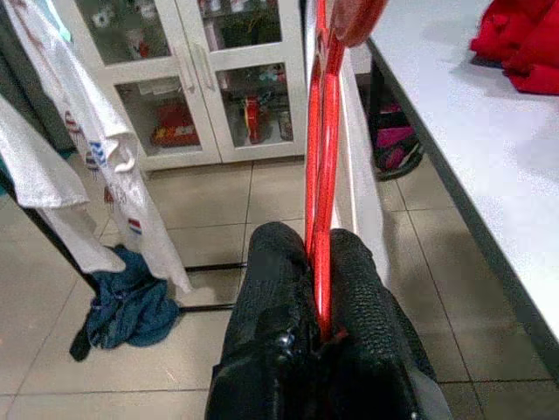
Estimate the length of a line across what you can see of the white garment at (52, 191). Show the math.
Real size ≈ 8.6 cm
Edge pixels: (35, 208), (73, 172)
Size in the image = √((73 − 35)² + (208 − 172)²) = 52 px
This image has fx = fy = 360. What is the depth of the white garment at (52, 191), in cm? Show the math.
Depth = focal length × real size ÷ size in the image = 360 × 8.6 ÷ 52 = 59.5 cm
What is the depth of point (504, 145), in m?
0.250
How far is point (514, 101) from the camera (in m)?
0.289
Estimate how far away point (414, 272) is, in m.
0.999
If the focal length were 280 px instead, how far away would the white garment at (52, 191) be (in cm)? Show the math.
Depth = focal length × real size ÷ size in the image = 280 × 8.6 ÷ 52 = 46.3 cm
